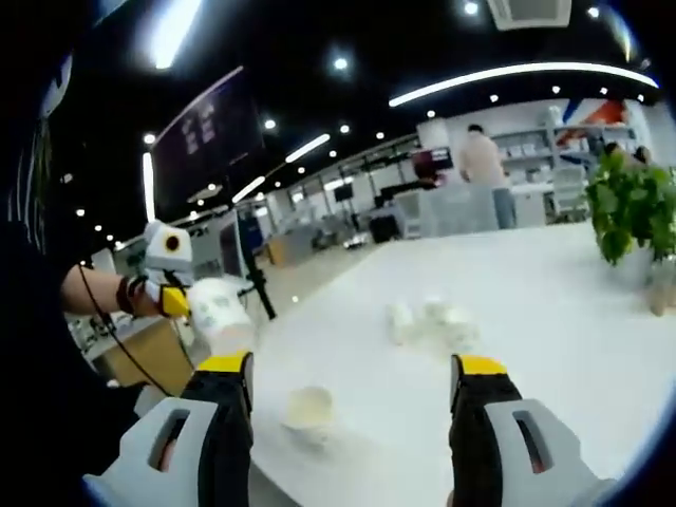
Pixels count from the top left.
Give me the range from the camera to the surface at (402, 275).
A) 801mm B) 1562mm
A

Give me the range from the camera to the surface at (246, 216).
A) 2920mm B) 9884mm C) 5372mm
C

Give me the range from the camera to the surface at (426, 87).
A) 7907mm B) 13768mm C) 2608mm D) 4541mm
C

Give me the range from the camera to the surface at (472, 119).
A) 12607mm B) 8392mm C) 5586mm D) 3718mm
D

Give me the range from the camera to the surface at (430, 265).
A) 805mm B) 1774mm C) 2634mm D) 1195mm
A

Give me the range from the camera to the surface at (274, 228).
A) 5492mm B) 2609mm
A

